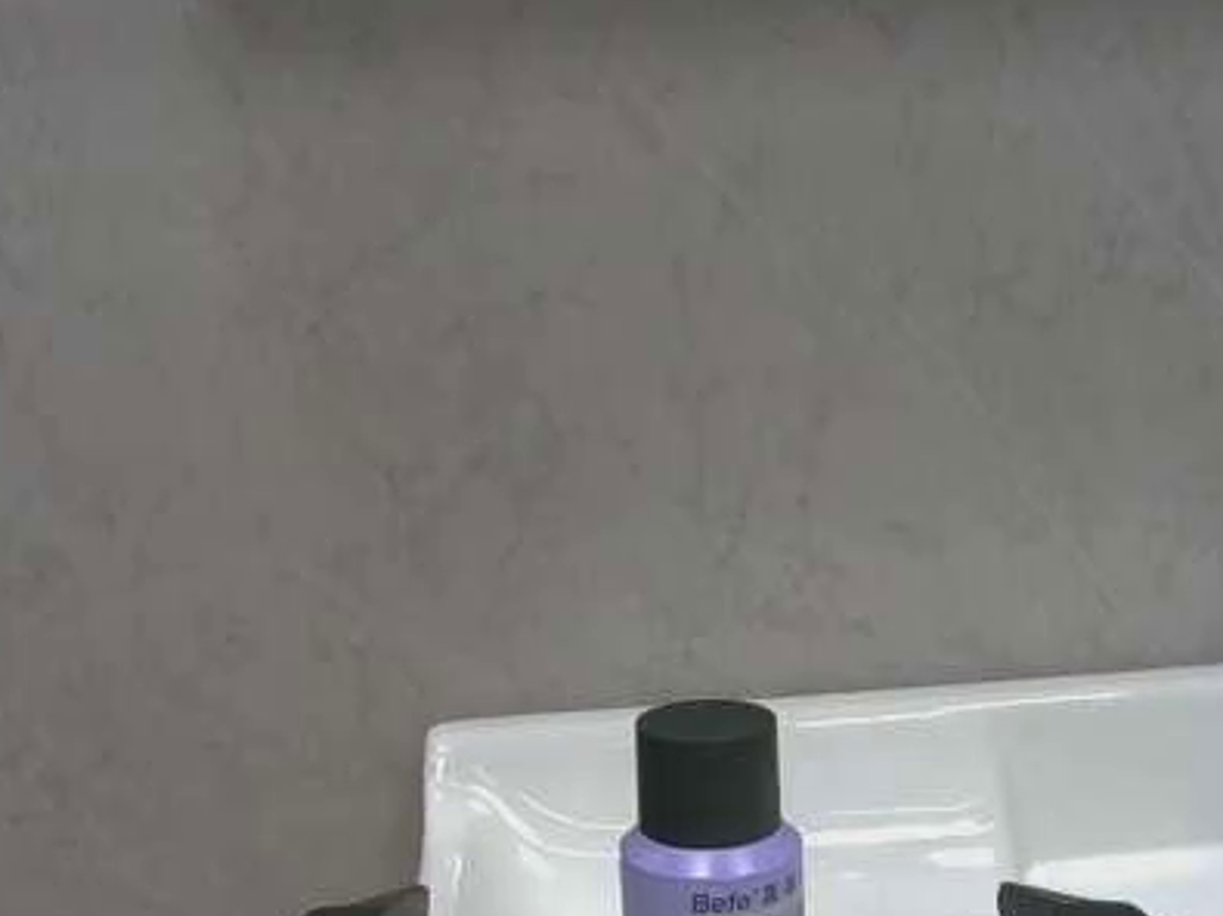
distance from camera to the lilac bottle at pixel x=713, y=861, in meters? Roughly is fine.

0.28 m.

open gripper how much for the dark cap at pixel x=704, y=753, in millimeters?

32 mm.

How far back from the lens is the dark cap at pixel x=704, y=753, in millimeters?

279 mm.

